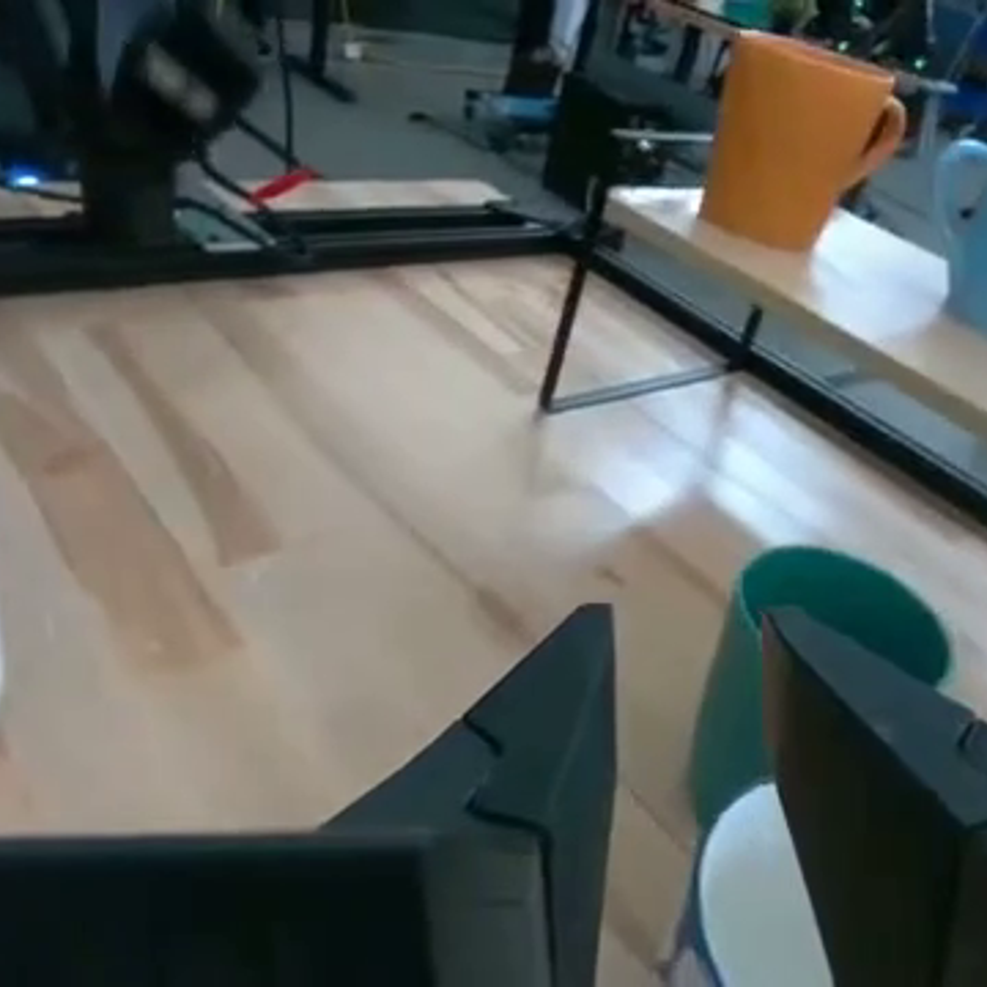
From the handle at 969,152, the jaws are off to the left as seen in the photo.
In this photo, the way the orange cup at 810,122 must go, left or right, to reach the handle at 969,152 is right.
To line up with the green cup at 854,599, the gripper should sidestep right.
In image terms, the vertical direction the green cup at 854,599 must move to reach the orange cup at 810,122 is up.
